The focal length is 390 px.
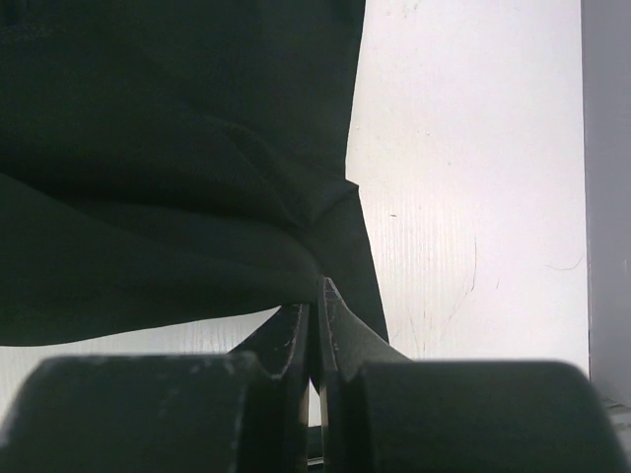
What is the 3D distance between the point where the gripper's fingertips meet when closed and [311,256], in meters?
0.153

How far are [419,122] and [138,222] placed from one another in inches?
9.99

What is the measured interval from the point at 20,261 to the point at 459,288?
33.8 centimetres

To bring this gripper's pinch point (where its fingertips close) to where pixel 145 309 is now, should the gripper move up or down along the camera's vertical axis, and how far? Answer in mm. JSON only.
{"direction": "down", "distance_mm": 25}

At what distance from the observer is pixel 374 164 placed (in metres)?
0.342

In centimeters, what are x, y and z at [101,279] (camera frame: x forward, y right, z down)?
(22.4, -12.6, 2.2)

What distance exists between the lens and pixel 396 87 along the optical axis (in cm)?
34.7

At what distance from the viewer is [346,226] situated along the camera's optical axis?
32.3 cm

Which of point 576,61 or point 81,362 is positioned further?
point 576,61

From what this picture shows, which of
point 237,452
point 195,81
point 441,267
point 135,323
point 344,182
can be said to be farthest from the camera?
point 441,267

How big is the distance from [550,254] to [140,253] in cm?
37.9

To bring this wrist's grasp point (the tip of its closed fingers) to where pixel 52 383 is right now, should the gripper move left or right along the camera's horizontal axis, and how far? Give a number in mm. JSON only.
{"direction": "left", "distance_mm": 21}

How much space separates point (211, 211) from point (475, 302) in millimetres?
259

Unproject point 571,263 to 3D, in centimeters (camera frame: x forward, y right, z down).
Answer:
(39.5, 26.4, 2.3)

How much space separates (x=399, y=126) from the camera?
0.348m

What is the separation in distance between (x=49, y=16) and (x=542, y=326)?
49.4cm

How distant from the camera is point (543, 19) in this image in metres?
0.386

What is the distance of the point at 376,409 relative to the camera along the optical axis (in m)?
0.031

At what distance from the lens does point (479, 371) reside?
1.28 inches

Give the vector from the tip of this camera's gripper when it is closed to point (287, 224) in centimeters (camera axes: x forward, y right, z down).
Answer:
(14.6, -2.1, -3.1)

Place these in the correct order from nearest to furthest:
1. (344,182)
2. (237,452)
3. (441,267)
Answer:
(237,452) → (344,182) → (441,267)

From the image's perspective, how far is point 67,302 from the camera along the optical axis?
0.219 meters

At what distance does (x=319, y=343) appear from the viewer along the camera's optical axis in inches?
3.32

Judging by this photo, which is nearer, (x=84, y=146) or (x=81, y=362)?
(x=81, y=362)

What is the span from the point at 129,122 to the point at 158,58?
2.29 inches

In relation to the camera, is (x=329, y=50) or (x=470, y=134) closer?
(x=329, y=50)

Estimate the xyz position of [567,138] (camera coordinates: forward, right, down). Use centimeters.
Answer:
(39.3, 25.9, -10.7)
